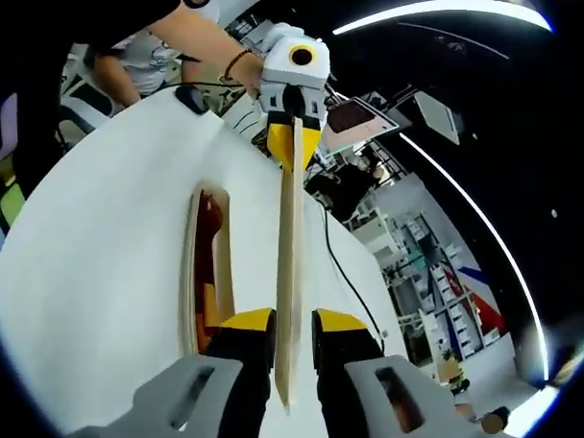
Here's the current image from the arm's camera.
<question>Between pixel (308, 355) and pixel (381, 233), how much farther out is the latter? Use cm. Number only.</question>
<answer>282.6</answer>
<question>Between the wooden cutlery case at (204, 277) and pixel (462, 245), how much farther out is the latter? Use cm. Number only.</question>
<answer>339.5</answer>
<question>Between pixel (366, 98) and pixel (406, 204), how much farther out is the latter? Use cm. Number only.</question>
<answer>351.6</answer>
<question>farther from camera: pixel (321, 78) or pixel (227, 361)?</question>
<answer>pixel (321, 78)</answer>
